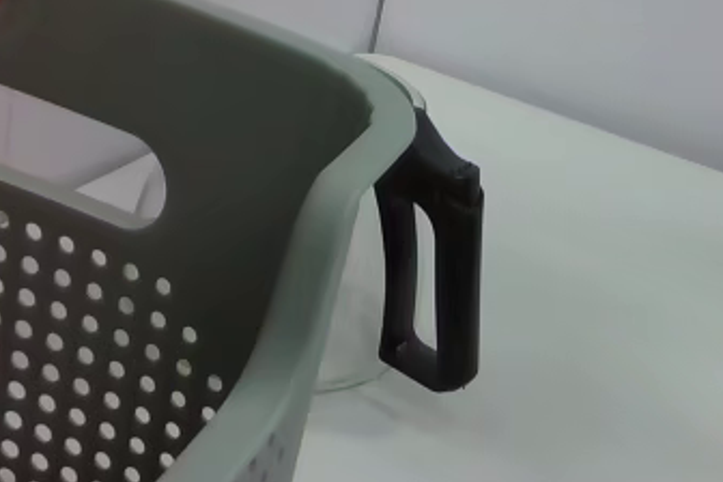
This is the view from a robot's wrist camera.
Input: How long is it, the black handle? [cm] Roughly is fine.
Output: 11cm or so.
Input: If I'm looking through this camera, how far away is the black handle? [cm] Roughly is fine.
Output: 48cm or so.
